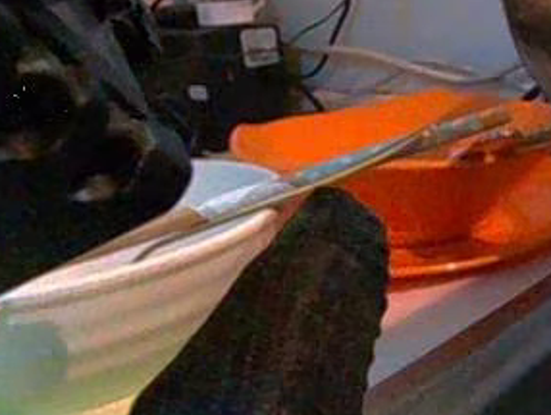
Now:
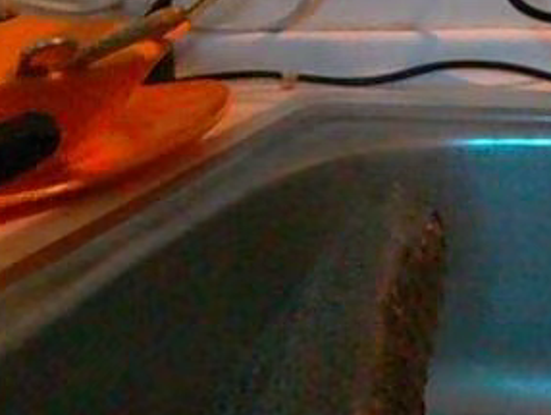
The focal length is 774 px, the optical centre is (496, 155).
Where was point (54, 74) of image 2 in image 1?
[489, 158]
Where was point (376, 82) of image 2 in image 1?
out of view
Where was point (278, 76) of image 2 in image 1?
out of view
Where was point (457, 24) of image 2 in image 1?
out of view
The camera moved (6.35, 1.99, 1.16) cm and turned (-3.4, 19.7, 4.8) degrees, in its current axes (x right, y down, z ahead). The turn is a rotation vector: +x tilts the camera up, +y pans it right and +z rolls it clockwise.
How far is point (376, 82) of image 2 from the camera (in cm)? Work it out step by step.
In image 1: out of view, so can't triangulate
Depth by eye ≈ 50.7 cm
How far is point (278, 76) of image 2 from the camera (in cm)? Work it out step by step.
In image 1: out of view, so can't triangulate
Depth by eye ≈ 53.0 cm
